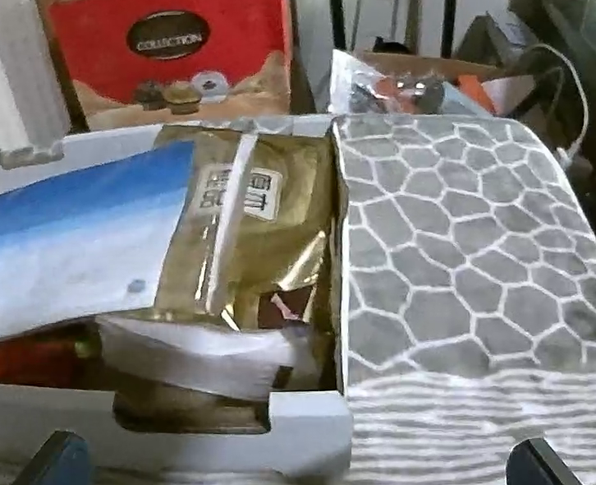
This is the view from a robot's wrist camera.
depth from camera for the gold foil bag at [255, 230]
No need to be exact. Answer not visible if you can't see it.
21 cm

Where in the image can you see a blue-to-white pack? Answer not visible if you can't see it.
[58, 255]

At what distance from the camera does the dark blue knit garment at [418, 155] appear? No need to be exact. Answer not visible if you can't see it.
not visible

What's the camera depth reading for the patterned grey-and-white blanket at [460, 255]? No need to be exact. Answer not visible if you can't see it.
29 cm

